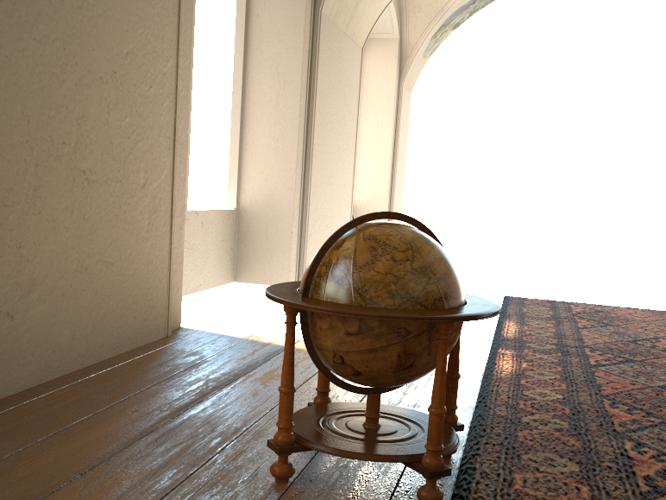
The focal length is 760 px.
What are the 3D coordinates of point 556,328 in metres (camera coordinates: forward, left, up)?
(9.34, -2.70, -0.95)

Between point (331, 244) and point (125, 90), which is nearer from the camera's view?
point (331, 244)

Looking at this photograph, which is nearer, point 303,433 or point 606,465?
point 303,433

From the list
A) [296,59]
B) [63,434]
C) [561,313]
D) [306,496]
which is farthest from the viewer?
[296,59]

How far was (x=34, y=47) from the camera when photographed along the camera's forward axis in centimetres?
519

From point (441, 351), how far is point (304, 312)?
73 cm

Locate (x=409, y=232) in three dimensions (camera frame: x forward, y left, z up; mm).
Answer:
(4022, -398, 89)

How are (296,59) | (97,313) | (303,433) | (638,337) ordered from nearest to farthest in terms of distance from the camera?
1. (303,433)
2. (97,313)
3. (638,337)
4. (296,59)

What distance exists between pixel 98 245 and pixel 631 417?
4301 mm

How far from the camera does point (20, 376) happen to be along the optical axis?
5254mm

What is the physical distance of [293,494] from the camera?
382cm

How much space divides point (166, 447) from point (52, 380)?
5.56 ft

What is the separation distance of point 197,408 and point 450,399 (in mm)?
1766

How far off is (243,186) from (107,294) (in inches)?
222

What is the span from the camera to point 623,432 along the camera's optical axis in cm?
523

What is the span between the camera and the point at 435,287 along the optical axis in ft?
12.6

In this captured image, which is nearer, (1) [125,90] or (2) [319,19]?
(1) [125,90]

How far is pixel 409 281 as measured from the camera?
3802 mm

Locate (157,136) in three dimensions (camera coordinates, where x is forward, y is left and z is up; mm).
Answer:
(6990, 1605, 1031)

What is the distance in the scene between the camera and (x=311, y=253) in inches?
490

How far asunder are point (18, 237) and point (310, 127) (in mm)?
7212

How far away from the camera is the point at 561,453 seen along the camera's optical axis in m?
4.67

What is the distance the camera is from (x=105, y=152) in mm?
6150
